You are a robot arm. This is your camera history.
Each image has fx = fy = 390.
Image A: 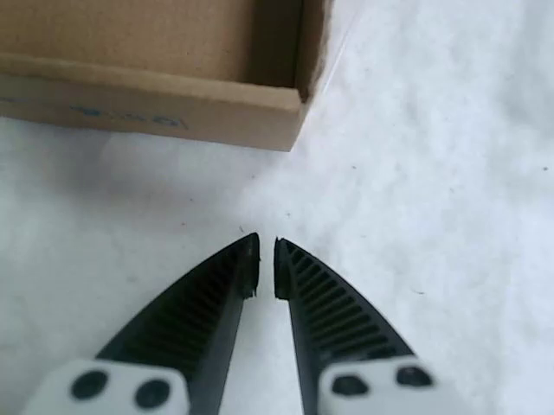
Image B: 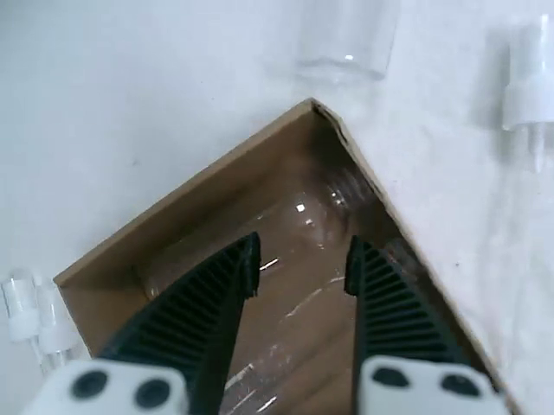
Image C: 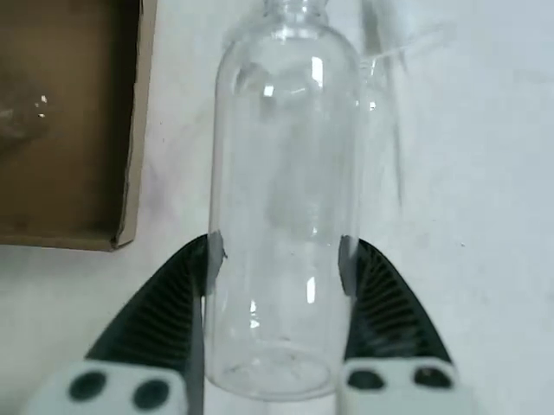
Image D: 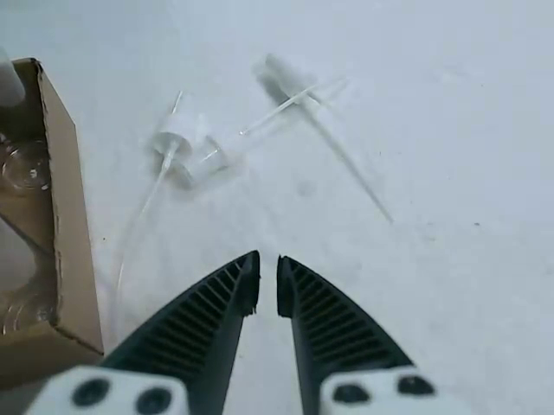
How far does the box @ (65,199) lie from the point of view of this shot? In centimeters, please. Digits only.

19.6

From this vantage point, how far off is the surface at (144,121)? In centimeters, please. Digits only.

26.6

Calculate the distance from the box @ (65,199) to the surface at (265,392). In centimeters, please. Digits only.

13.8

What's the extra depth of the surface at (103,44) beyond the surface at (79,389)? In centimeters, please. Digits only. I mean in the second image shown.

17.0

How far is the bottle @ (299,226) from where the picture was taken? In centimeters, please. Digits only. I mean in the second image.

20.3

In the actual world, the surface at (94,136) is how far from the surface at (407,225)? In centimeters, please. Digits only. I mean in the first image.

13.6

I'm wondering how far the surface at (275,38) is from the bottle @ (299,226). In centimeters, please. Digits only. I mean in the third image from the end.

9.9

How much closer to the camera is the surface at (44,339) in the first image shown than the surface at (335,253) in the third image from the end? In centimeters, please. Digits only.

4.1

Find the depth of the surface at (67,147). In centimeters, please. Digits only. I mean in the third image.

23.6

